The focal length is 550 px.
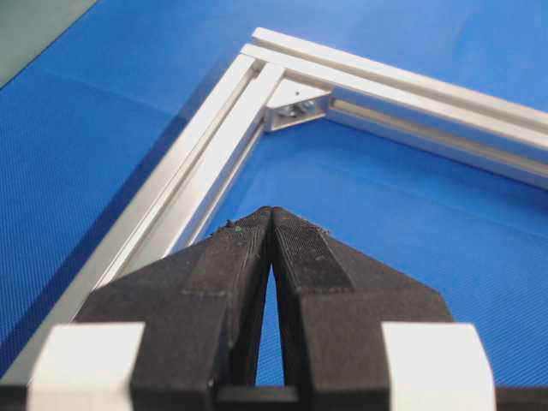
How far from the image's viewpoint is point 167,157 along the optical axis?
268mm

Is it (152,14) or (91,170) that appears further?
(152,14)

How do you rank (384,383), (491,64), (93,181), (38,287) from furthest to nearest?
(491,64), (93,181), (38,287), (384,383)

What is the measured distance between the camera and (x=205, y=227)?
266 mm

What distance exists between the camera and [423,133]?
0.305 metres

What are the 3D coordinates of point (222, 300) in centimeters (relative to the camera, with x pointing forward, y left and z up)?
(7.6, 0.6, -1.4)

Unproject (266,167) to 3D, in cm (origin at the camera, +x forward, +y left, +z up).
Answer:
(29.9, -0.1, 1.9)

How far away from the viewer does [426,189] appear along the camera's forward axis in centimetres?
29.5

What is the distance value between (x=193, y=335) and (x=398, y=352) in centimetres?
2.5

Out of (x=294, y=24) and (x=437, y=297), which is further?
(x=294, y=24)

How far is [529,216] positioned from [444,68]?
0.394 ft

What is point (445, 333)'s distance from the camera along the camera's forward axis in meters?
0.068

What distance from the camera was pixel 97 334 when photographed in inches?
2.69

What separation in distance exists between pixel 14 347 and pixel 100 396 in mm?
194

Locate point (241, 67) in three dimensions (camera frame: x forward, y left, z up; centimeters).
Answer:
(31.3, 1.3, 7.7)

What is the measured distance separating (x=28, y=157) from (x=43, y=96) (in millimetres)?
49

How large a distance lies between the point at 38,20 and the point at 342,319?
14.22 inches

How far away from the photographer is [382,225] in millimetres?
278

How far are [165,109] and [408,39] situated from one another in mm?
175

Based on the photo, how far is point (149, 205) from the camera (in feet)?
0.822

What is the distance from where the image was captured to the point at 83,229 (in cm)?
26.8

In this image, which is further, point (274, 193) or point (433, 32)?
point (433, 32)

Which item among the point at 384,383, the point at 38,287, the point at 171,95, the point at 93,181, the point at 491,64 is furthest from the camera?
the point at 491,64
